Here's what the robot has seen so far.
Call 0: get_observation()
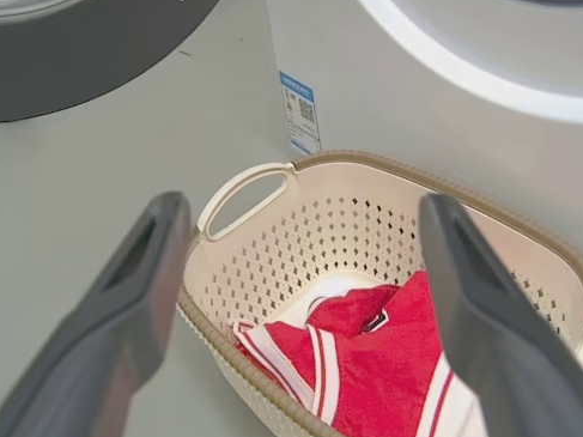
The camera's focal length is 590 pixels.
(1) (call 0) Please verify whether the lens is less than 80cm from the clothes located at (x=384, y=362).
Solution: yes
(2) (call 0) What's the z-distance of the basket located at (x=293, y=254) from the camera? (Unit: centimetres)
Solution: Looks like 55.5cm.
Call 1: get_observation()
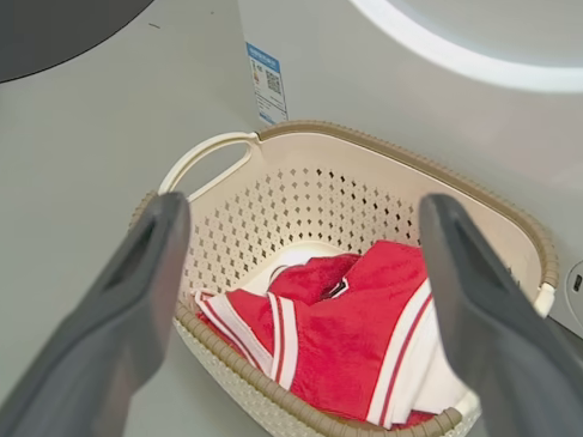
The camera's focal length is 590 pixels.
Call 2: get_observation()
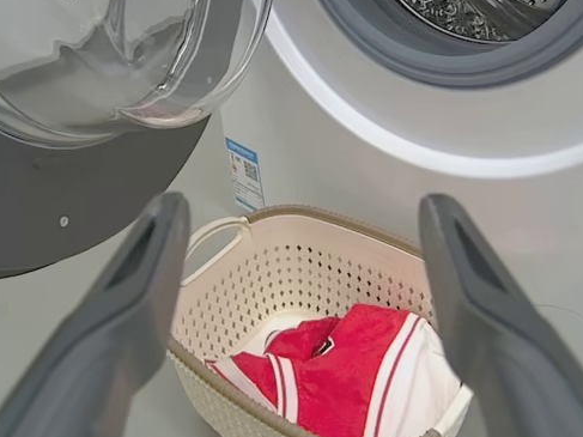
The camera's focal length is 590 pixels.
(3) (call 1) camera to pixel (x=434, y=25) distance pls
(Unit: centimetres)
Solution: It's 43.8cm away.
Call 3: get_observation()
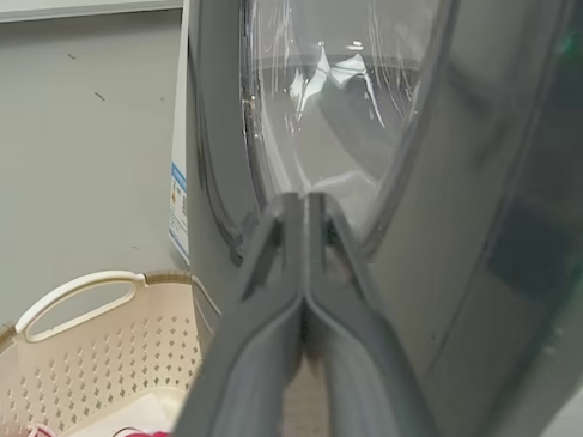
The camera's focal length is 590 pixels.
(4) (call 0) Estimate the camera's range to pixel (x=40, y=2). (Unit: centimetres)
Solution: The depth is 40.6cm.
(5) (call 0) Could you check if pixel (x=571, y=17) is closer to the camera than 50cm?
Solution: yes
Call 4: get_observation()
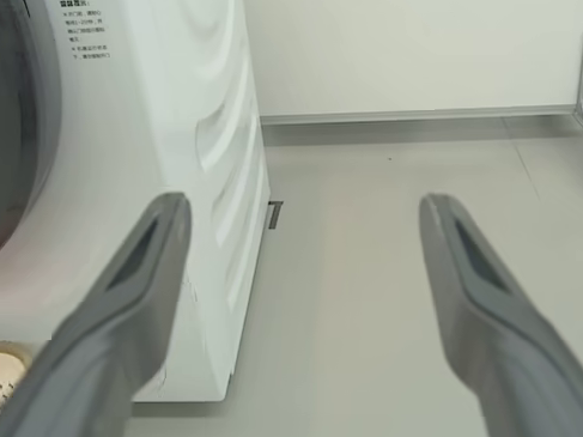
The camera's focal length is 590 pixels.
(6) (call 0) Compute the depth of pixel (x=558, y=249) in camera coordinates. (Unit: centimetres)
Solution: It's about 43.6cm away.
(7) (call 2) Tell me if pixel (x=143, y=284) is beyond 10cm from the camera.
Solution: no
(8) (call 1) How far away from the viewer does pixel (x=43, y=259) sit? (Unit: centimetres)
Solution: Approximately 63.5cm.
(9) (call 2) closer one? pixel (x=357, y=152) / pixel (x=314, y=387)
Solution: Pixel (x=314, y=387) is in front.
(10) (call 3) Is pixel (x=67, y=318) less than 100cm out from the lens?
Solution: yes
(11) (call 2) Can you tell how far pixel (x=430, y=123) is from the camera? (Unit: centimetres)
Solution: 52.5cm.
